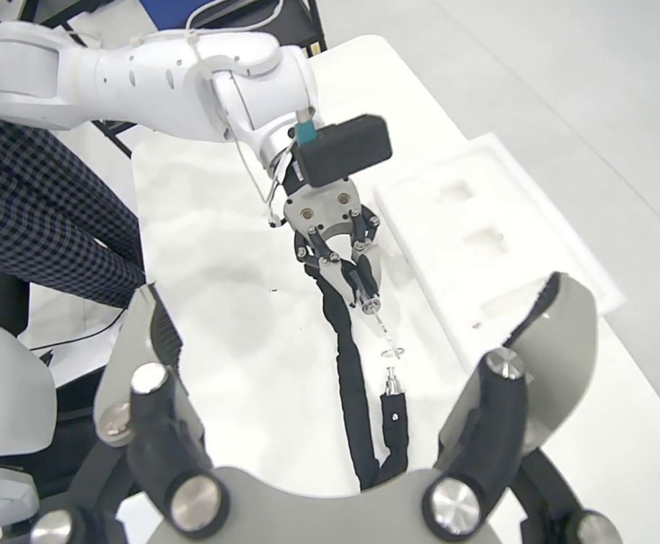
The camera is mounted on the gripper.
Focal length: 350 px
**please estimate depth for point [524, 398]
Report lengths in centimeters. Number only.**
7.3

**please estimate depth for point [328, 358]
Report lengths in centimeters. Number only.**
48.0

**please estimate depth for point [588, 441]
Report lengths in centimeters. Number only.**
37.2

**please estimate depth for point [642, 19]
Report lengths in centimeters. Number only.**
126.7

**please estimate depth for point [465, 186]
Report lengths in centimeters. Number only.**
49.8

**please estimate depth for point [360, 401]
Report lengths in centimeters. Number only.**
43.2

